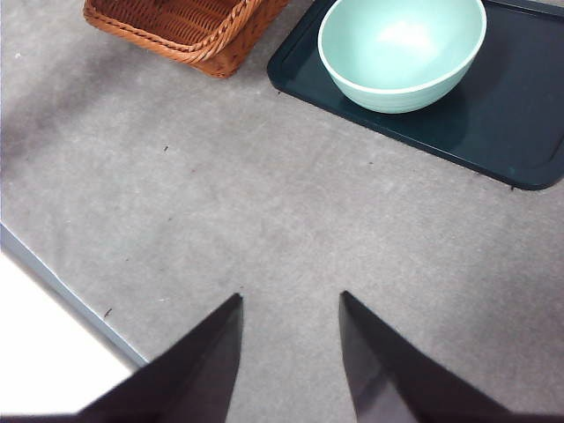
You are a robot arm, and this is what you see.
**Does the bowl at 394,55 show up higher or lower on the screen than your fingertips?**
higher

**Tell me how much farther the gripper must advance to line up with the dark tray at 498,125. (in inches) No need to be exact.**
approx. 8in

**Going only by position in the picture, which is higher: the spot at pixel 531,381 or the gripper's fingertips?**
the gripper's fingertips

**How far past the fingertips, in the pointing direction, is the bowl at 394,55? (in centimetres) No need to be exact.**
approx. 27cm

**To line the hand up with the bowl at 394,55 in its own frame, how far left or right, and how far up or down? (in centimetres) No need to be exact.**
right: 9cm and up: 7cm

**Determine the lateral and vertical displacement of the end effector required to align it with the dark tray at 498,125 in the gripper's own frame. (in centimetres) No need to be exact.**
right: 16cm and up: 2cm

